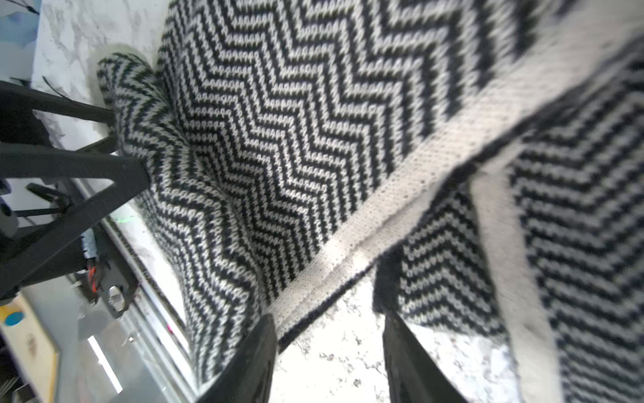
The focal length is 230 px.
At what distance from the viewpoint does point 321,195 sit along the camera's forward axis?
145mm

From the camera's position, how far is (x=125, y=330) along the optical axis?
0.29 m

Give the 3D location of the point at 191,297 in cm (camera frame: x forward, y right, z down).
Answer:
(13.1, -7.7, 5.2)

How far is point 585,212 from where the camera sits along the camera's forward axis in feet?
0.32

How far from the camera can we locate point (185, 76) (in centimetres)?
16.6

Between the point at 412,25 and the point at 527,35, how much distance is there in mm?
43

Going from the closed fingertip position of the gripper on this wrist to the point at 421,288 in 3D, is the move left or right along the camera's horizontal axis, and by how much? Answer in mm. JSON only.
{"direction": "right", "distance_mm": 57}

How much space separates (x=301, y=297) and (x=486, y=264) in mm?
121

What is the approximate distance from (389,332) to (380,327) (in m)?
0.07

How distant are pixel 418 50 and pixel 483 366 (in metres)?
0.17

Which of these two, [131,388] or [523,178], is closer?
[523,178]

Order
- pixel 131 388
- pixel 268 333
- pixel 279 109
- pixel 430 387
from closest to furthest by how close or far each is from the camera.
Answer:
pixel 430 387 → pixel 268 333 → pixel 279 109 → pixel 131 388

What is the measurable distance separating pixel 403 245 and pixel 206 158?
0.516ft

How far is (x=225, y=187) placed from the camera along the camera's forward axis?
0.586ft

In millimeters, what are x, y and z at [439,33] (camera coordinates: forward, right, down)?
(97, 50, -67)

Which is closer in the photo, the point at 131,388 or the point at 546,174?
the point at 546,174

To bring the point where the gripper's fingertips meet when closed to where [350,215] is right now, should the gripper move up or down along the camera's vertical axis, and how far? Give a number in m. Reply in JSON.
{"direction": "up", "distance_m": 0.042}

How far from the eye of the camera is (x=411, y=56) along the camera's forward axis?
10.4 centimetres

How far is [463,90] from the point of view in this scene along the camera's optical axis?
9.6cm

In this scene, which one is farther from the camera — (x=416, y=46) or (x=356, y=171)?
(x=356, y=171)

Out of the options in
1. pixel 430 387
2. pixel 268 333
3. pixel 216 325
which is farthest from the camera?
pixel 216 325

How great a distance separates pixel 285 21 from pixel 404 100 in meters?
0.08

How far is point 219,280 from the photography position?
0.12 meters

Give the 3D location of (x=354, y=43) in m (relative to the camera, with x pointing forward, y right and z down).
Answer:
(0.116, 0.016, -0.075)

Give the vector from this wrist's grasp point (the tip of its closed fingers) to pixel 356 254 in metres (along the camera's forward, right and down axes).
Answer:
(0.050, 0.021, -0.018)

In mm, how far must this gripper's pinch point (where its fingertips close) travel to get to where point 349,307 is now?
75

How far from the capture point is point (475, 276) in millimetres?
119
